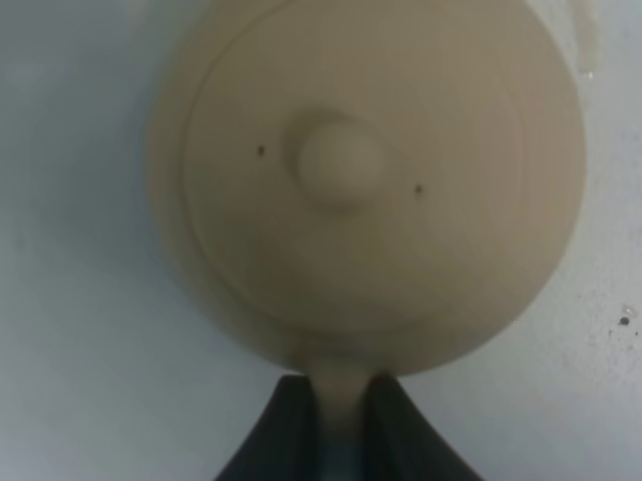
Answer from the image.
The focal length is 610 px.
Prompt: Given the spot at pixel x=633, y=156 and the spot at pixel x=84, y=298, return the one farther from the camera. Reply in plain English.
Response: Of the pair the spot at pixel x=633, y=156 and the spot at pixel x=84, y=298, the one farther out is the spot at pixel x=84, y=298.

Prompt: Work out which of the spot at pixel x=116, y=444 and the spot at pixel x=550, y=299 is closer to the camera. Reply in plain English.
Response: The nearer to the camera, of the spot at pixel x=116, y=444 and the spot at pixel x=550, y=299, is the spot at pixel x=550, y=299.

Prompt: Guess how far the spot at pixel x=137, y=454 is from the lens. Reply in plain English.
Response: The distance between the lens and the spot at pixel x=137, y=454 is 20.0 centimetres.

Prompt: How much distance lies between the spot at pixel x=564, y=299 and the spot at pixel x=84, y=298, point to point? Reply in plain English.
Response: A straight line from the spot at pixel x=564, y=299 to the spot at pixel x=84, y=298 would be 14.2 centimetres long.

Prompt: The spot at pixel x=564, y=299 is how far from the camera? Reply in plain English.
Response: The range from the camera to the spot at pixel x=564, y=299 is 17.2 centimetres.

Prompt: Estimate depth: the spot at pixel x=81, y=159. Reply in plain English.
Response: The distance from the camera to the spot at pixel x=81, y=159 is 18.0 centimetres.

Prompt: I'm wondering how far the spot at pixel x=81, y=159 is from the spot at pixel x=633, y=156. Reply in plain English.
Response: The 3D distance between the spot at pixel x=633, y=156 and the spot at pixel x=81, y=159 comes to 15.4 centimetres.

